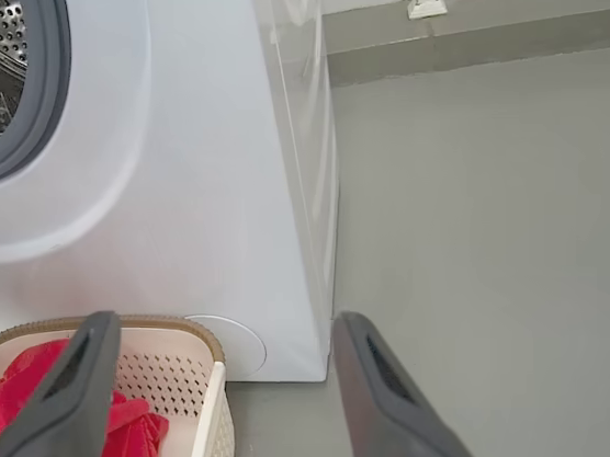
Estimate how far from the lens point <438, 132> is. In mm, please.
It's 1049 mm away.
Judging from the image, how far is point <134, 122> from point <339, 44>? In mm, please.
About 916 mm, straight-line.
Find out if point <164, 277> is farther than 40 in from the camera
No.
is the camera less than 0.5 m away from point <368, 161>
No.
